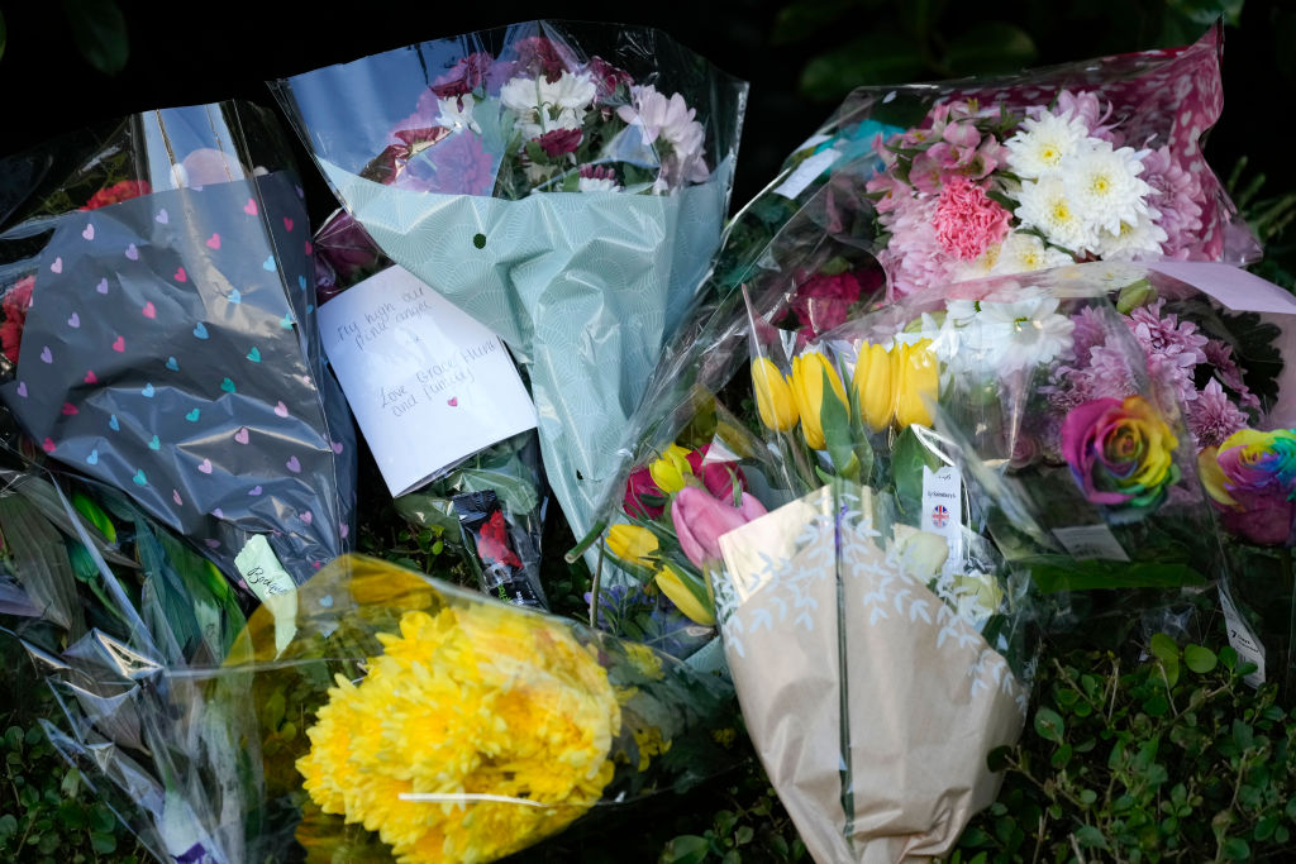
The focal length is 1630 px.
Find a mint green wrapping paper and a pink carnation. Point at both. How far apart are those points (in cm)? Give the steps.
Mint green wrapping paper: at (561, 295), depth ≈ 109.0 cm
Pink carnation: at (968, 219), depth ≈ 107.2 cm
Gap in the image plane ≈ 27.3 cm
Depth gap = 109.0 - 107.2 = 1.8 cm
Total distance = √(gap in the image plane² + depth gap²) = √(27.3² + 1.8²) = 27.4 cm
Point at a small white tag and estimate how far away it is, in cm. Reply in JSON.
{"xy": [270, 587], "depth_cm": 105.9}
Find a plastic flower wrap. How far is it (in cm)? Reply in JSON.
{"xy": [523, 242], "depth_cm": 108.1}
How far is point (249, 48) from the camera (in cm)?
141.2
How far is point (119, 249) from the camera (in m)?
1.047
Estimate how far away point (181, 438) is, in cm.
106.2
